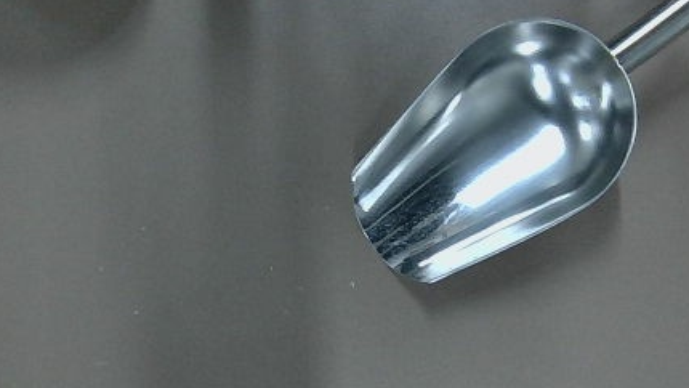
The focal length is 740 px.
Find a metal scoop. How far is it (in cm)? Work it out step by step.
Position in the image: (519, 135)
Edges: (541, 19), (618, 172)
Size in pixels = sqrt((618 - 541)^2 + (172 - 19)^2) = 171 px
True size ≈ 8.2 cm
Distance from the camera = focal length * true size / size in pixels = 740 * 8.2 / 171 = 35.5 cm
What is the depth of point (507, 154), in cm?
36.5
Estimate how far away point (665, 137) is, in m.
0.389
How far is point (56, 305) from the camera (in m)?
0.393
